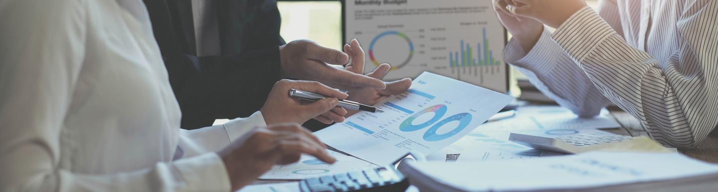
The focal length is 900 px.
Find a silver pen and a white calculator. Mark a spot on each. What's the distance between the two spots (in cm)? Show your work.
Silver pen: at (340, 104), depth ≈ 123.8 cm
White calculator: at (569, 139), depth ≈ 125.6 cm
Difference across the image ≈ 32.1 cm
Depth difference = 125.6 - 123.8 = 1.8 cm
Distance = √(difference across the image² + depth difference²) = √(32.1² + 1.8²) = 32.2 cm
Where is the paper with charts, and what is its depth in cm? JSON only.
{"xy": [415, 119], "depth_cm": 125.3}
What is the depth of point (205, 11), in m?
1.51
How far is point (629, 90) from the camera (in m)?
1.28
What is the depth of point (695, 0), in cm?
125.5
